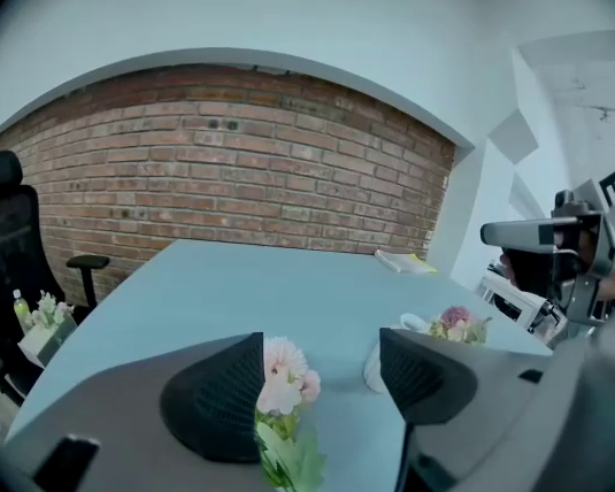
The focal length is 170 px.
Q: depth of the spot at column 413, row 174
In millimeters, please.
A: 707 millimeters
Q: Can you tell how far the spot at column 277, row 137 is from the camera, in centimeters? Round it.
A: 57 centimeters
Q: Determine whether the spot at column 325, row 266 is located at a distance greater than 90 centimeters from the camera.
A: No
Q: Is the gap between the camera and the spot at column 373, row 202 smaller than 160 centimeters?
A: Yes
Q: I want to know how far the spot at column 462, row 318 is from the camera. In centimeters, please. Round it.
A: 24 centimeters
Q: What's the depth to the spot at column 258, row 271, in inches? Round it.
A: 20 inches
